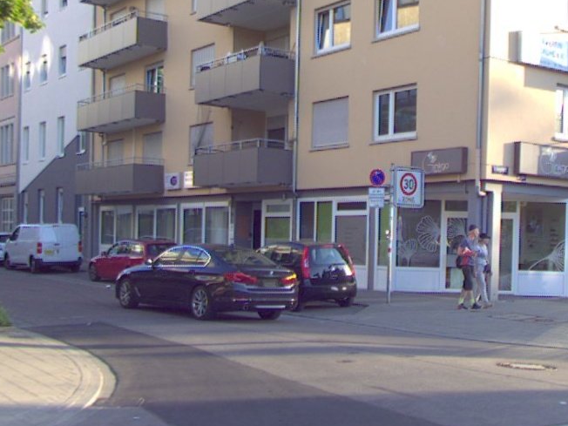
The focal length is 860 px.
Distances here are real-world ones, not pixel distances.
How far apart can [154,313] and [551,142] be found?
11018 millimetres

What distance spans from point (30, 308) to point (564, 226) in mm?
14917

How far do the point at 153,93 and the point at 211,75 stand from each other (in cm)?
587

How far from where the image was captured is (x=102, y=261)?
2848cm

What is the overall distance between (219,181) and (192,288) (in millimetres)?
13008

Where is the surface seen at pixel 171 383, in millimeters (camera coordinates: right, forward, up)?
(-1261, 9577, -1837)

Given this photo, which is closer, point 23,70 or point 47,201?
point 47,201

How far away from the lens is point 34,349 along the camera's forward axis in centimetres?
1178

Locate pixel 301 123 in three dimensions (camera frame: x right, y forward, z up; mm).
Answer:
(532, 26958, 2675)

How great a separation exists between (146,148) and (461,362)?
26.7 m

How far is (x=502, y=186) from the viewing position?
2130 centimetres

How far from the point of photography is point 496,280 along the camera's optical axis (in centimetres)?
2121

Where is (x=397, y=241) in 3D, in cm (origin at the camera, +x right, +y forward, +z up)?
(311, 2371, -76)

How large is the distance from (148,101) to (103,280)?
8.73m

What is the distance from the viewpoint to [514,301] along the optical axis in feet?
65.1

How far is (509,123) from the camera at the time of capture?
69.3 ft

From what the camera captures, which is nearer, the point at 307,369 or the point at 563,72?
the point at 307,369

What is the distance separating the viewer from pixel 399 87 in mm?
23658

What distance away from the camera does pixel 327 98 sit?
85.6 feet

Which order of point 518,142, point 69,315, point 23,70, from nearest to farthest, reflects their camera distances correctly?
point 69,315 < point 518,142 < point 23,70

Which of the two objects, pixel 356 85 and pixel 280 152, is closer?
pixel 356 85

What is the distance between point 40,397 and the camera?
28.2 feet

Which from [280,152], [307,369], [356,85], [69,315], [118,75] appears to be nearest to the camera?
[307,369]
